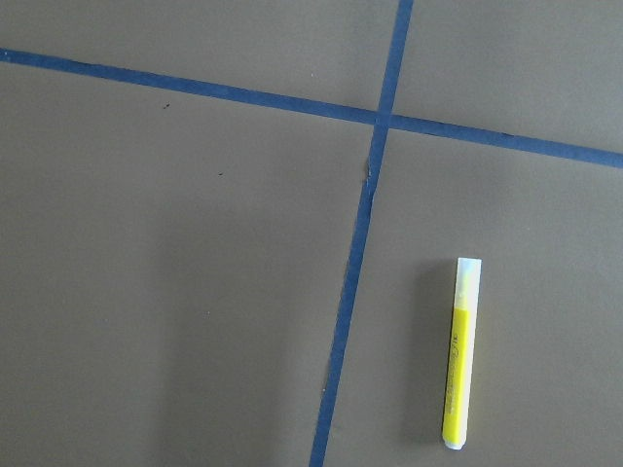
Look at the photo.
<question>how far away is the surface at (383, 237) from the camera in this shot
Answer in centimeters.</question>
<answer>32.7 cm.</answer>
<question>Along the viewing direction, how far away is the surface at (20, 339) (centimeters)?</question>
<answer>34.4 cm.</answer>
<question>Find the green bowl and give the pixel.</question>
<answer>This photo doesn't show any green bowl.</answer>
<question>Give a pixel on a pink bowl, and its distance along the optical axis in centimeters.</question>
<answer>I can't tell, because I don't see any pink bowl.</answer>
<question>At what distance from the camera does the yellow pen appear (centimeters)?</question>
<answer>32.0 cm.</answer>
